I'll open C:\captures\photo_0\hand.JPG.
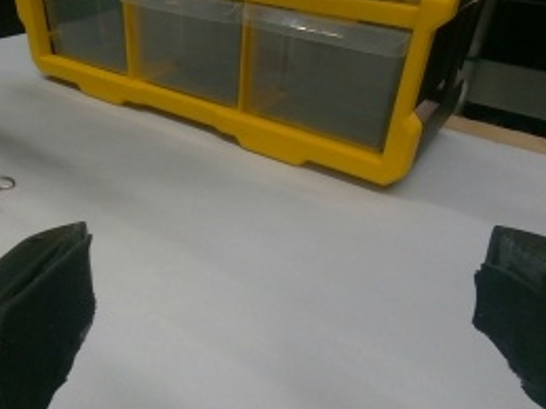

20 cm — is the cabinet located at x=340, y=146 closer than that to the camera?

No.

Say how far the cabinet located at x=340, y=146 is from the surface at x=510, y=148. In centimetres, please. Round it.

Approx. 17 cm.

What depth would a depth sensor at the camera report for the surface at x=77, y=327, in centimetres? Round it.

Approx. 9 cm.

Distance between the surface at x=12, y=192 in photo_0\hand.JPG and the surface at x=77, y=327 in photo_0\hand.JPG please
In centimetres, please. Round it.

Approx. 25 cm.

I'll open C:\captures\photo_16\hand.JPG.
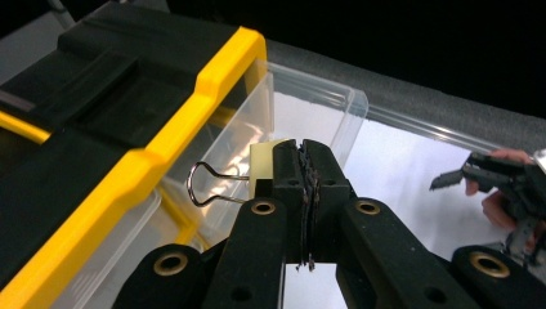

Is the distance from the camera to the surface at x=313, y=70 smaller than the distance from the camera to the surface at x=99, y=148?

No.

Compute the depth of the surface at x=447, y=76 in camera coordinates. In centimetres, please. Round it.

Approx. 123 cm.

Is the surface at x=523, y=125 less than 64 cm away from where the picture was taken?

No.

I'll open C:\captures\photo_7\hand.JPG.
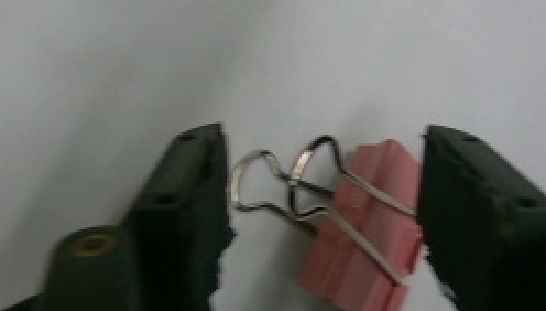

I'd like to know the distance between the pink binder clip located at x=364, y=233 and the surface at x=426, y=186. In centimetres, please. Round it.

Approx. 3 cm.

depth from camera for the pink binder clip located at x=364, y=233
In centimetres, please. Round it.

Approx. 12 cm.

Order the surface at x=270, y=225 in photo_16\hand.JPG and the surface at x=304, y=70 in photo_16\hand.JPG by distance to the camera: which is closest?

The surface at x=270, y=225 in photo_16\hand.JPG.

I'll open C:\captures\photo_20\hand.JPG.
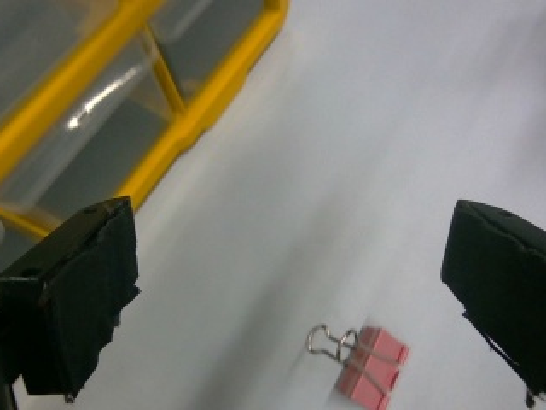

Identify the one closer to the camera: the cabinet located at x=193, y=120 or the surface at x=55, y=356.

The surface at x=55, y=356.

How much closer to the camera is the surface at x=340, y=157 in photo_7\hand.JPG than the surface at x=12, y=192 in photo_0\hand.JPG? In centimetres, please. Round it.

15 cm.

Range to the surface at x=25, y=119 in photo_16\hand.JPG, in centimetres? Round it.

Approx. 17 cm.

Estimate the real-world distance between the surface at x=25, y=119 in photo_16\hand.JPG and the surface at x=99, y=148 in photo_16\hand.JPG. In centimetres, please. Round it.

Approx. 6 cm.

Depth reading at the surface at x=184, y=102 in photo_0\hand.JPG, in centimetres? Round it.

Approx. 39 cm.

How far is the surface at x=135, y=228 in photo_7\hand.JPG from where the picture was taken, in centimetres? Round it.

Approx. 7 cm.

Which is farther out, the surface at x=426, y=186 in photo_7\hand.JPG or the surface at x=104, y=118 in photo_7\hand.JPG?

The surface at x=104, y=118 in photo_7\hand.JPG.

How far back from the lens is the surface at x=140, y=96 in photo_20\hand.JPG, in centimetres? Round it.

Approx. 22 cm.

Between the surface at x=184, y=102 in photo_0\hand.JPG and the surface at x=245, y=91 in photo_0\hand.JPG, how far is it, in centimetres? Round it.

Approx. 6 cm.

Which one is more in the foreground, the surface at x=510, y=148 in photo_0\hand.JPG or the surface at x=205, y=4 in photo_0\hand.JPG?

The surface at x=205, y=4 in photo_0\hand.JPG.

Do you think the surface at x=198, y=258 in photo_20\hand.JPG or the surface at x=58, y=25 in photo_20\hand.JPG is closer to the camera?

The surface at x=58, y=25 in photo_20\hand.JPG.

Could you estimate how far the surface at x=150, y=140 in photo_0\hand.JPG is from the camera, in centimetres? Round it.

Approx. 37 cm.

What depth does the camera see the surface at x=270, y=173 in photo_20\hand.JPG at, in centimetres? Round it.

Approx. 28 cm.

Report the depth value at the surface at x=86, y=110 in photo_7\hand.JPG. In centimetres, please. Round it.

Approx. 14 cm.

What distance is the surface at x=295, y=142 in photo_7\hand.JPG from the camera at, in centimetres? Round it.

Approx. 14 cm.

